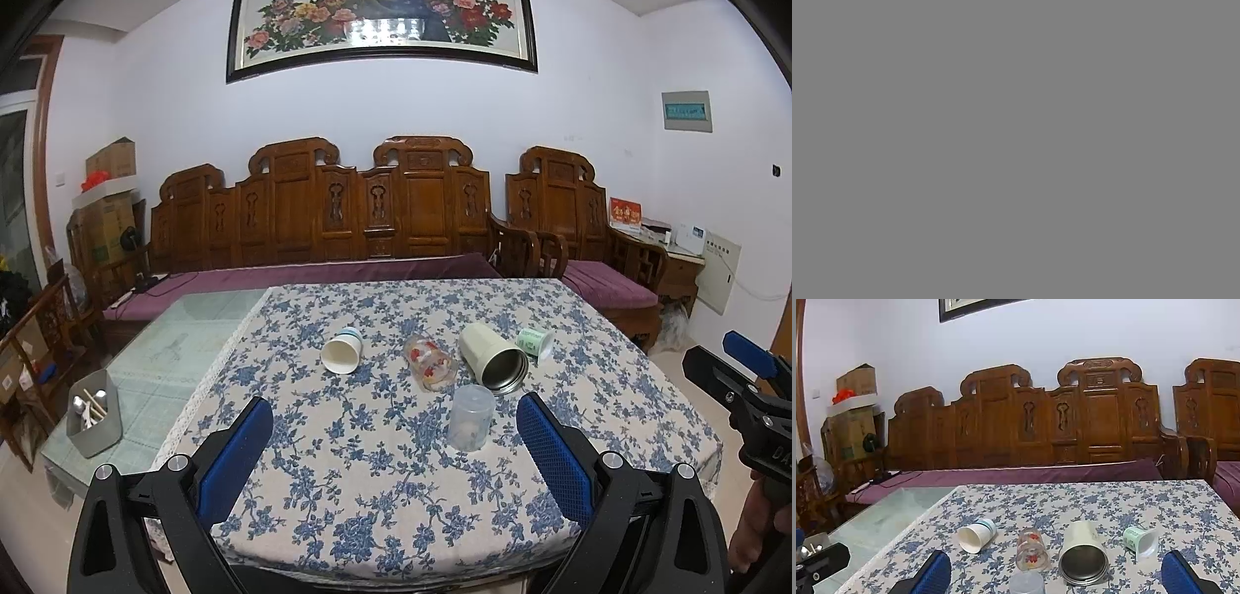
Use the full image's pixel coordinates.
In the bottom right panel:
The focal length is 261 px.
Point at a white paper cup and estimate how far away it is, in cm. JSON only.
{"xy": [975, 534], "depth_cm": 57.6}
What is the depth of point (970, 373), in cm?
166.3
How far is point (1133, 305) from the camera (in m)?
1.33
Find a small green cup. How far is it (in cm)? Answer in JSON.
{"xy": [1140, 541], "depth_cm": 50.6}
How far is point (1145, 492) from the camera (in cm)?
83.4
